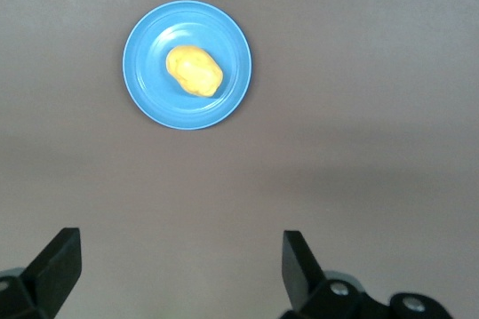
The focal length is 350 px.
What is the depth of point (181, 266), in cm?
61.5
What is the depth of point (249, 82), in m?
0.54
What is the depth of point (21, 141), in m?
0.58
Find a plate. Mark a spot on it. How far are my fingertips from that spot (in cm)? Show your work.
Where the fingertips would meet: pixel (184, 236), depth ≈ 16.4 cm
Plate: pixel (176, 23), depth ≈ 53.2 cm
Forward = object depth - fingertip depth = 53.2 - 16.4 = 36.8 cm
Right of the fingertips ≈ -3.7 cm
Down from the fingertips ≈ -19.6 cm
Distance = √(forward² + right² + down²) = √(36.8² + (-3.7)² + (-19.6)²) = 41.9 cm
